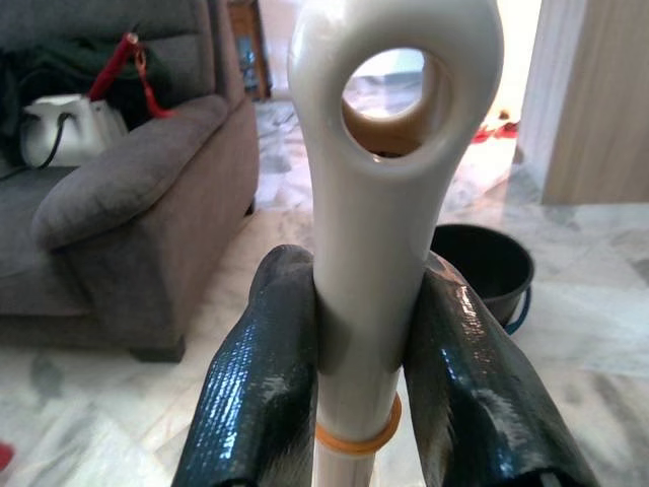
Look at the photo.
How far from the camera would you say point (131, 67) is? Round it. Answer in a sentence. -> It's 41 in away.
Guess how far point (420, 316) is from the lens. Round it. Answer in a sentence. -> It's roughly 3 in from the lens.
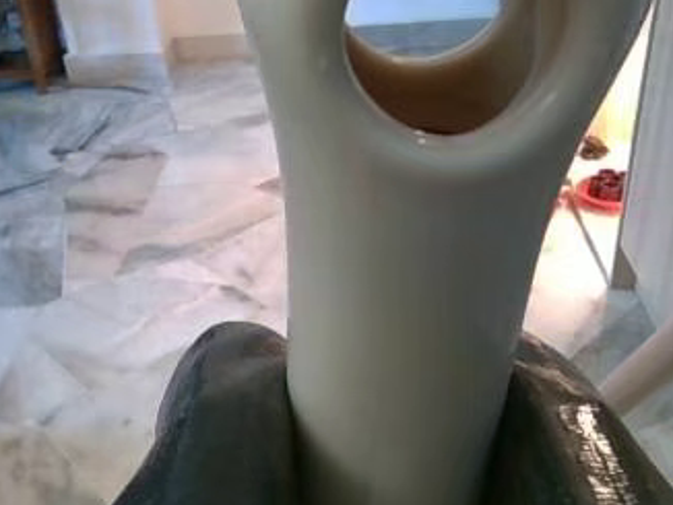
How far from the camera would you say point (477, 450) is? Round it. Answer in a sentence. -> It's 3 in away.
Guess how far point (634, 163) is from the lens. Round it. Answer in a sentence. -> It's roughly 56 in from the lens.
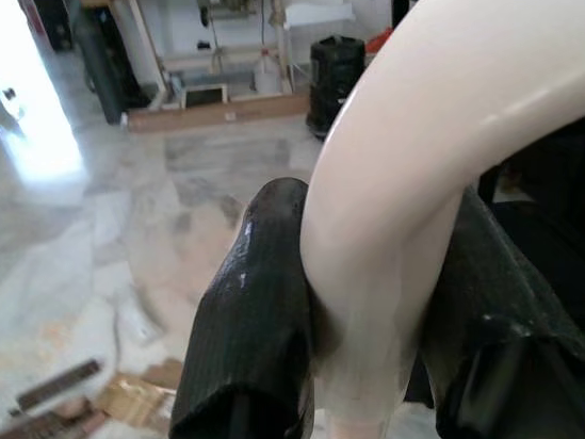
How far from the camera would you say point (76, 396) is? Round it. Answer in a sentence. -> It's 39 in away.
Guess how far point (369, 418) is from the lens. Round it. Answer in a sentence. -> It's roughly 4 in from the lens.
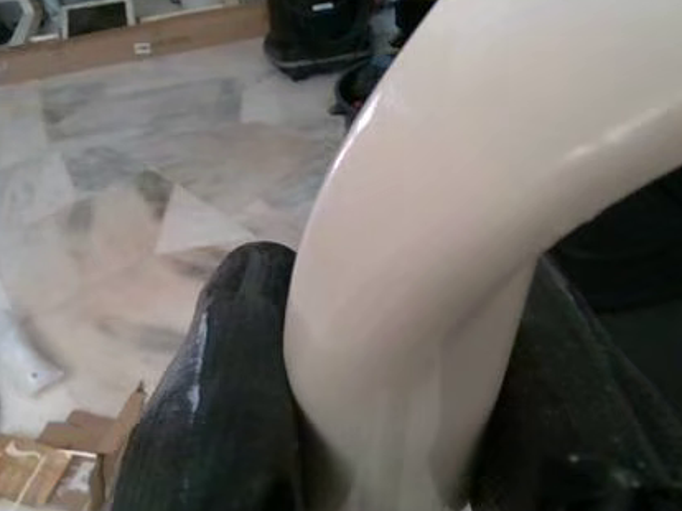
How far from the camera would you say point (22, 424) is? Round it. Answer in a sentence. -> It's 40 in away.
Guess how far point (88, 429) is from the lens. Round it. Answer in a sentence. -> It's roughly 39 in from the lens.
